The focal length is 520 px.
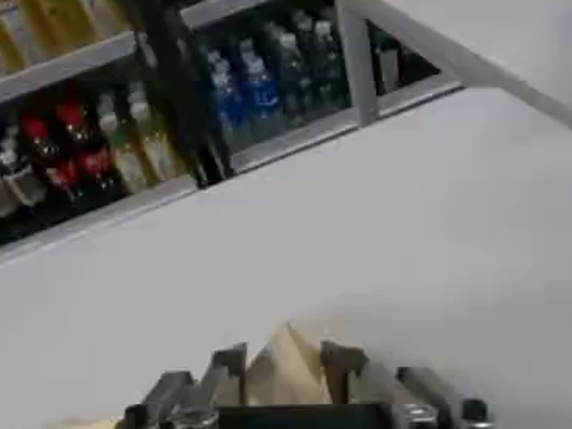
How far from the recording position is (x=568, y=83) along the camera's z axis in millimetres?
381

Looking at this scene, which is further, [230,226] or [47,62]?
[47,62]

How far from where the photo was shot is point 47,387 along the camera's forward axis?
26.4cm

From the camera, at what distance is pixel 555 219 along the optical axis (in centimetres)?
27.6

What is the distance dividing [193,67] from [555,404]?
0.943 metres

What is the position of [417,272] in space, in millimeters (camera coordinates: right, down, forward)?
(68, 31, 269)

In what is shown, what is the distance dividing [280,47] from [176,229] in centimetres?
85.6

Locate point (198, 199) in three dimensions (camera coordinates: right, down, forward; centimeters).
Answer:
(-6.3, -1.0, 36.9)

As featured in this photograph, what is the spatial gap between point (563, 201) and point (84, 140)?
3.260 ft

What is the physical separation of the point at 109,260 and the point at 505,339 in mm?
244

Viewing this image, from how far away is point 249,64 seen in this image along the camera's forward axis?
3.738ft

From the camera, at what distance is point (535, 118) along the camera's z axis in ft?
1.157

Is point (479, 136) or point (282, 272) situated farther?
point (479, 136)

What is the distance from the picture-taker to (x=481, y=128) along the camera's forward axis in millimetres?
359

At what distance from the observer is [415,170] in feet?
1.114

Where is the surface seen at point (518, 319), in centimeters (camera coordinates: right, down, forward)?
(10.6, 4.8, 23.3)

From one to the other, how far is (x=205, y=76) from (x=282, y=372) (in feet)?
3.106

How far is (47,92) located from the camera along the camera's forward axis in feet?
3.798

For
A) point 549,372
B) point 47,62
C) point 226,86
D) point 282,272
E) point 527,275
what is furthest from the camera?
point 226,86

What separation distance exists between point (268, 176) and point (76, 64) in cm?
77.7

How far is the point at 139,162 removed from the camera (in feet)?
3.731

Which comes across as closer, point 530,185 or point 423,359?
point 423,359

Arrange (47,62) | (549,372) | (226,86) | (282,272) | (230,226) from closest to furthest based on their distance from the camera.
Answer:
(549,372)
(282,272)
(230,226)
(47,62)
(226,86)
